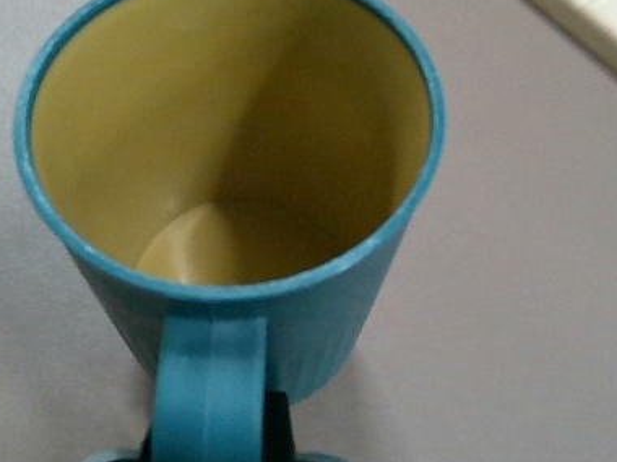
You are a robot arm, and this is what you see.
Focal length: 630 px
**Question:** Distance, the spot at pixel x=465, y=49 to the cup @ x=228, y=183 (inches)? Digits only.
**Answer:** 6.5

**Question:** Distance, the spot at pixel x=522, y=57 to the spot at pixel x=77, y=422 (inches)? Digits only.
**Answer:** 10.2

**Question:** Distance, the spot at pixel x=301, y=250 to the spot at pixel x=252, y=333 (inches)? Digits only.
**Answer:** 4.0

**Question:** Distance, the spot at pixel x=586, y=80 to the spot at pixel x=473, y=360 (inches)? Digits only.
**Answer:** 6.4

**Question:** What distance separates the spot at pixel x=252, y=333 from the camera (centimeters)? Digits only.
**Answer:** 10.9

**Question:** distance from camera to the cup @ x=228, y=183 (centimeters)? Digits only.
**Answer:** 20.5

